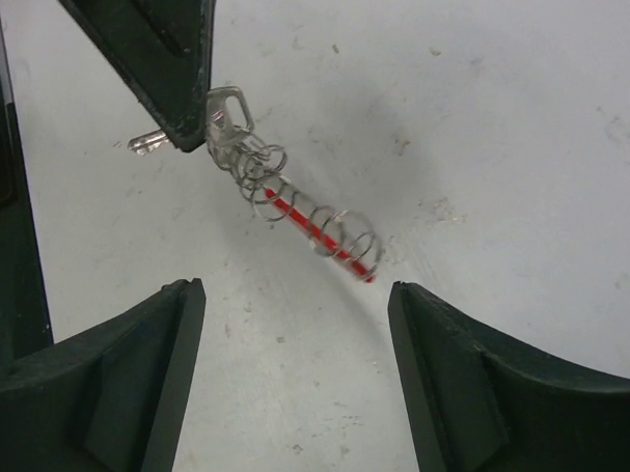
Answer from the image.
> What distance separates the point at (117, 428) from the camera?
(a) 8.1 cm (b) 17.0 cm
a
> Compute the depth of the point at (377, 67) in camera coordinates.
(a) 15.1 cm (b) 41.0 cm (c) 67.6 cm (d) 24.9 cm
b
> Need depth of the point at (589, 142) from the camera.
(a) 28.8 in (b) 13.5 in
b
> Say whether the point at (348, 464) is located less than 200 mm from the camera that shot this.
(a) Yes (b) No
b
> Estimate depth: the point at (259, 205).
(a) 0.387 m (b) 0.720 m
a
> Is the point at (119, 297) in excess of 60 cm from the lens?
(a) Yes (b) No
b
